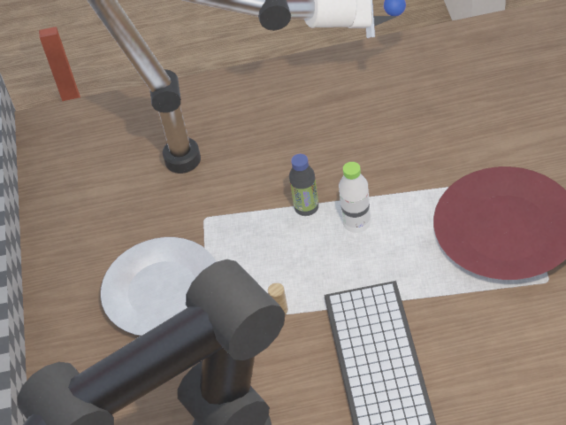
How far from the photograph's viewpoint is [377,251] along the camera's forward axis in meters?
2.143

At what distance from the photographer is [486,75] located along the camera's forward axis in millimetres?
2394

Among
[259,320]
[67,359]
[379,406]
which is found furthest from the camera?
[67,359]

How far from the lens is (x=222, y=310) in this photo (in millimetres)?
1658

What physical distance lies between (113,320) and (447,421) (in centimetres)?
60.9

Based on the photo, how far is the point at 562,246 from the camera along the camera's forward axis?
208.4 cm

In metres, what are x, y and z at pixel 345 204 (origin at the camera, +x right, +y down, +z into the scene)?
(0.112, -0.015, 2.120)

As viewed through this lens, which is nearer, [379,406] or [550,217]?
[379,406]

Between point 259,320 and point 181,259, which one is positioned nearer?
point 259,320

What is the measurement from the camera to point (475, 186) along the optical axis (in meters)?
2.195

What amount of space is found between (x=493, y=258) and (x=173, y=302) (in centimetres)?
57.3

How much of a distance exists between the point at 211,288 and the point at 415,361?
1.495ft

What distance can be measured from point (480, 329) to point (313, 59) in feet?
2.459

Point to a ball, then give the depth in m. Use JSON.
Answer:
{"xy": [394, 7], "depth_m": 2.100}

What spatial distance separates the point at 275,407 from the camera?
6.433 ft

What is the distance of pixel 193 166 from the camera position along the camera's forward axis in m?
2.308

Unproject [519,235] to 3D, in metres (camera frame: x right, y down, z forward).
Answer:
(0.425, 0.040, 2.125)

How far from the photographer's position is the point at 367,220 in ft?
7.094

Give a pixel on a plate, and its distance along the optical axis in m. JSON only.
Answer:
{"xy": [503, 222], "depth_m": 2.146}
